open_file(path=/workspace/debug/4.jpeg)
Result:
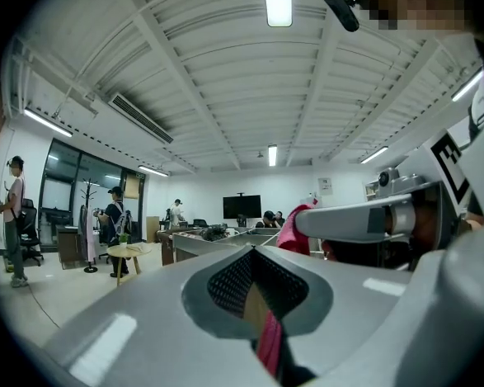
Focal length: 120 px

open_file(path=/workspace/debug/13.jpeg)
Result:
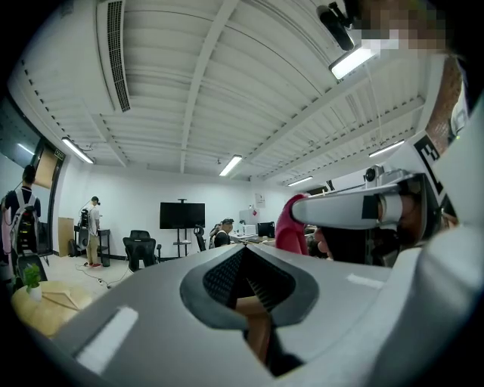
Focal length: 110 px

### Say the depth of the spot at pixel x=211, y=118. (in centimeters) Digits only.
196.4

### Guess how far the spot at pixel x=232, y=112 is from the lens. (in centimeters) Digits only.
189.6

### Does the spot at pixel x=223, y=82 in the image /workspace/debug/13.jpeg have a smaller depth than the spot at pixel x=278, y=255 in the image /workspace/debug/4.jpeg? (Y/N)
N.

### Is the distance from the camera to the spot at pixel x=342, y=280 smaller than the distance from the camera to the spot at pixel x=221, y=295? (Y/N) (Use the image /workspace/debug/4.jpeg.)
Y.

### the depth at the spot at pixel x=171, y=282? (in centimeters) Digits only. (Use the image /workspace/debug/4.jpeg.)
5.6

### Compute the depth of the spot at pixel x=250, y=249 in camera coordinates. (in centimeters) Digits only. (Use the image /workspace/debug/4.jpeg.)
10.0

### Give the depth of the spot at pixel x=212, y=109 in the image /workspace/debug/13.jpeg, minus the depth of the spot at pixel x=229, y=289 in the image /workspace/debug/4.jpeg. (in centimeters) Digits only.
170.5

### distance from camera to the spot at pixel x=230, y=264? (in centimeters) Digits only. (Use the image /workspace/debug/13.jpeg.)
8.1

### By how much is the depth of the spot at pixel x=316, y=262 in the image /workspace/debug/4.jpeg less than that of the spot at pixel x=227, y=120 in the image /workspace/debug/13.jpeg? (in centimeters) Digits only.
198.4

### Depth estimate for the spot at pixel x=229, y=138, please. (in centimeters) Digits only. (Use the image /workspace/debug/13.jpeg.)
252.6

